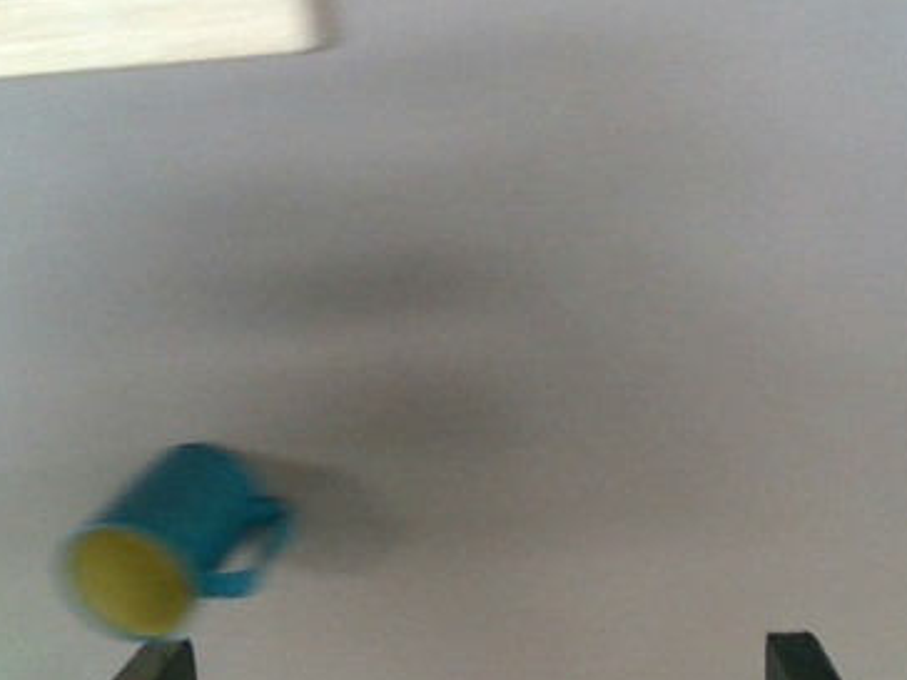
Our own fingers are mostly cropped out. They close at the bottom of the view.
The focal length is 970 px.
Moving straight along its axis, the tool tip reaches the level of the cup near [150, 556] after 365 millimeters.
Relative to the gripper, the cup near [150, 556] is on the left.
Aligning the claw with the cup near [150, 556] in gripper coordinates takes 211 millimeters to the left and 129 millimeters down.
